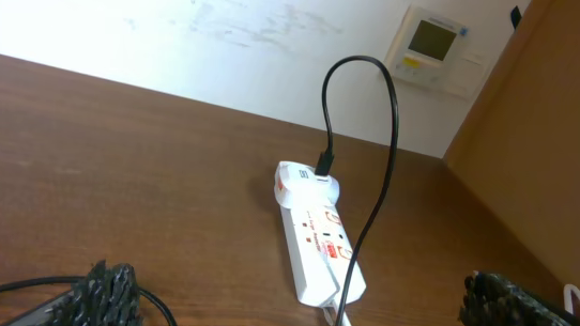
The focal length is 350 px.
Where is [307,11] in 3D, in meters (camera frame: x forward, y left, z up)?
(0.564, -0.029, 0.249)

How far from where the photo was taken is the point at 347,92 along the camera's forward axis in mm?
659

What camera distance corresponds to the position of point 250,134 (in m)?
0.567

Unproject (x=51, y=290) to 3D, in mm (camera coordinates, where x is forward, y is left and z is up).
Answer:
(256, 169, -91)

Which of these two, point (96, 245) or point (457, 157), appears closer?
point (96, 245)

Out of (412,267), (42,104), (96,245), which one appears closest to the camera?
(96,245)

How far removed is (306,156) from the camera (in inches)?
22.24

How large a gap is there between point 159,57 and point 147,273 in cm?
38.6

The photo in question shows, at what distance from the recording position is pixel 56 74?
52.5 cm

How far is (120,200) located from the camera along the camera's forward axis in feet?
1.147

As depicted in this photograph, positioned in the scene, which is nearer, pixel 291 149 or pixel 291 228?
pixel 291 228

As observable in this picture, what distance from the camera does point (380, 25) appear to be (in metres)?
0.596

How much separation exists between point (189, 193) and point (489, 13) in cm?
61.8

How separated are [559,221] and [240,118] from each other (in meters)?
0.531

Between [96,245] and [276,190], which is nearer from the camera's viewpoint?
[96,245]

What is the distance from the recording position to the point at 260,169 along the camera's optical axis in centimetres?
48.3

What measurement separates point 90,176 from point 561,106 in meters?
0.666

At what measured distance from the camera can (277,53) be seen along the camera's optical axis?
59.3 cm

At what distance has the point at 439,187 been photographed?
64.3cm

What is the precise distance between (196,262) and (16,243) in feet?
0.444

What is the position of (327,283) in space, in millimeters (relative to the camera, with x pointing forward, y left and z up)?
(311, -34, -108)

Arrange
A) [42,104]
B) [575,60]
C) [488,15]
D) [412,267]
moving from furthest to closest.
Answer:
[488,15]
[575,60]
[42,104]
[412,267]

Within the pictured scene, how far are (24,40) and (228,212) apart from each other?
415mm
